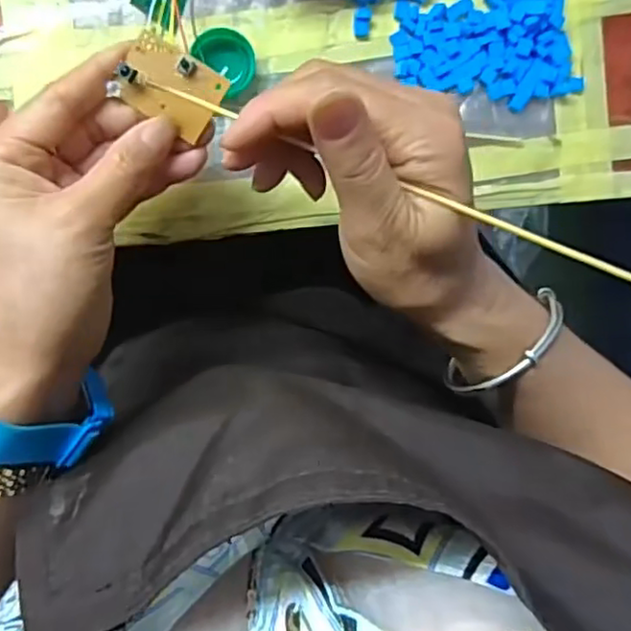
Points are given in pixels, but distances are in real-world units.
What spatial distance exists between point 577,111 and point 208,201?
0.206m

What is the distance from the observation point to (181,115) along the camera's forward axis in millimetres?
257

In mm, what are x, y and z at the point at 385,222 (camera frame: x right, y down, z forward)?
(23, -33, 221)

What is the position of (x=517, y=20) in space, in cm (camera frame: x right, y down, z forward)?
(10.4, -15.4, 33.3)

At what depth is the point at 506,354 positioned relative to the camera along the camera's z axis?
0.278 meters

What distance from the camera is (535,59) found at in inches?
13.46

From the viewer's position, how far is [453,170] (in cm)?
21.9

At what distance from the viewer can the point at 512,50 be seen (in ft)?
1.110

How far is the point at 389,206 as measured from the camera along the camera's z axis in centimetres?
21.7

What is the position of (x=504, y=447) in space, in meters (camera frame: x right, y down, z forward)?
(0.068, 0.047, 0.248)

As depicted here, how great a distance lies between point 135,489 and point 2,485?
0.083 meters

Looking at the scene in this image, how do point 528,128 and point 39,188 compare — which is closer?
point 39,188

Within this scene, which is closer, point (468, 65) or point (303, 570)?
point (303, 570)

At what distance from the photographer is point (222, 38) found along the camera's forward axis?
0.305 meters

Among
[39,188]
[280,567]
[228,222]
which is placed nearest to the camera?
[280,567]

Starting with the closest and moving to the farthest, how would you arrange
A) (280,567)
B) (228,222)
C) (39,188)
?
(280,567), (39,188), (228,222)

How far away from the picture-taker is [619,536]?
21.1 cm

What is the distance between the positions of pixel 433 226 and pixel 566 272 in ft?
3.341

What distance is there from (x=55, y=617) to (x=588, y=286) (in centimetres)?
112.8

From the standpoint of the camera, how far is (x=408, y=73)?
0.331 m

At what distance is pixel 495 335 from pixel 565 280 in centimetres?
98.3

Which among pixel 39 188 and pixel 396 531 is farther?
pixel 39 188
